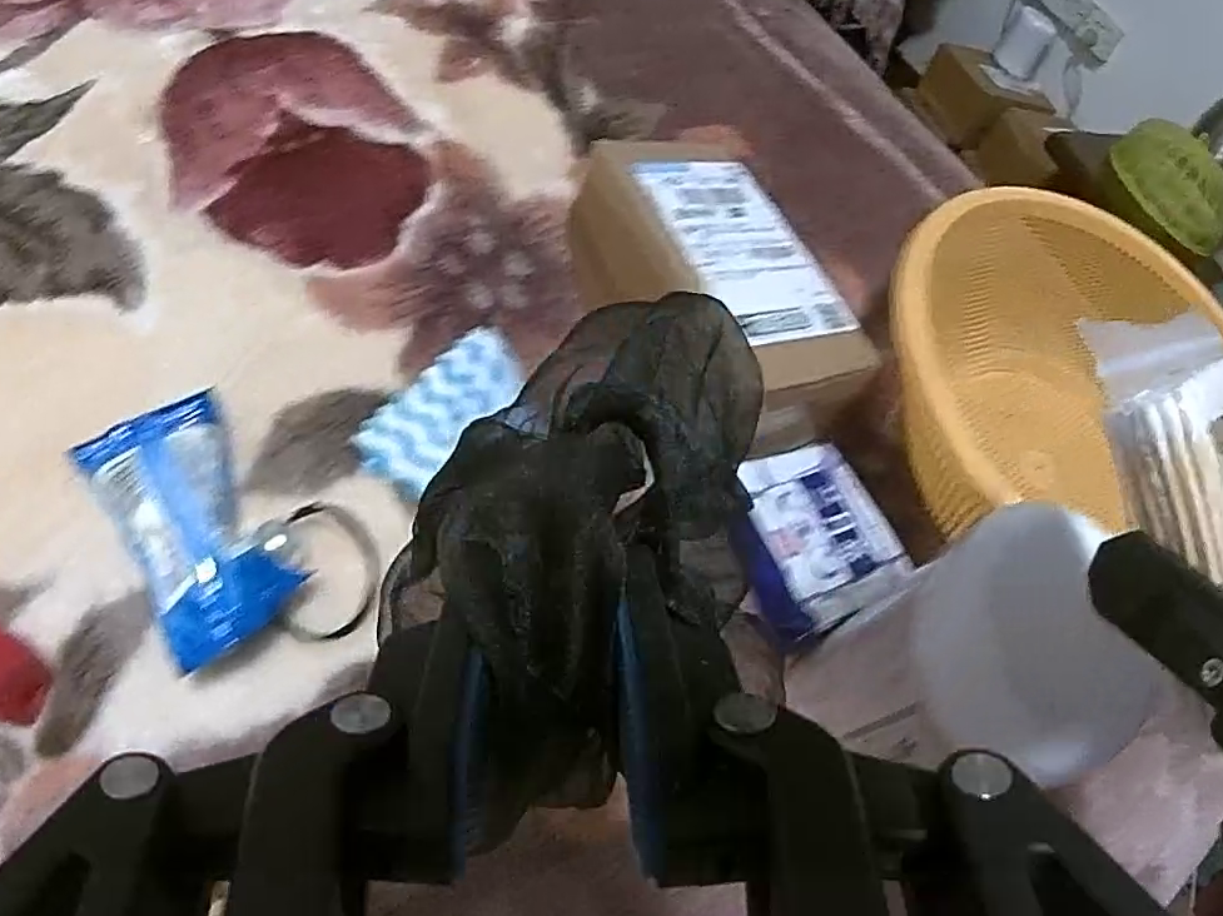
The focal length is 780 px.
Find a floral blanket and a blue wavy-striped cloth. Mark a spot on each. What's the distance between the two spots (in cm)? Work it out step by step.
Floral blanket: at (28, 159), depth ≈ 41.6 cm
Blue wavy-striped cloth: at (411, 436), depth ≈ 34.5 cm
Gap across the image ≈ 34.2 cm
Depth gap = 41.6 − 34.5 = 7.1 cm
Total distance = √(gap across the image² + depth gap²) = √(34.2² + 7.1²) = 34.9 cm
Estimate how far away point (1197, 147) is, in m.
0.885
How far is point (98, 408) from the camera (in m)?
0.326
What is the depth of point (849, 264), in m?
0.480
